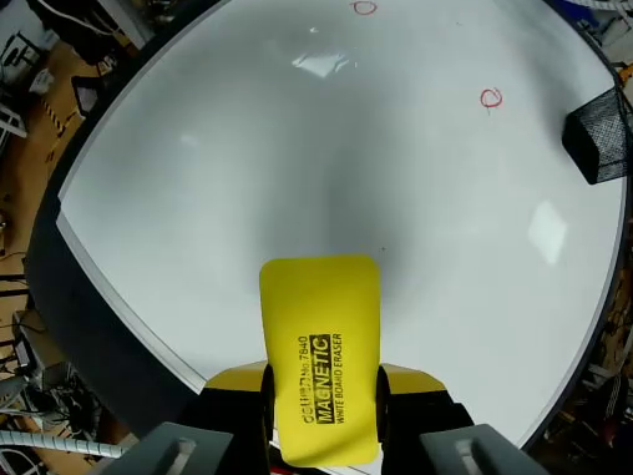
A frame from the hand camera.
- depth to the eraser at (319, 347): 0.091 m
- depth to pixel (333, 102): 0.186 m
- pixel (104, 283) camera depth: 0.178 m
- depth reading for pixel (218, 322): 0.173 m
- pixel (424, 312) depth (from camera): 0.170 m
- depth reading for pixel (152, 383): 0.169 m
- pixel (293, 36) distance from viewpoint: 0.193 m
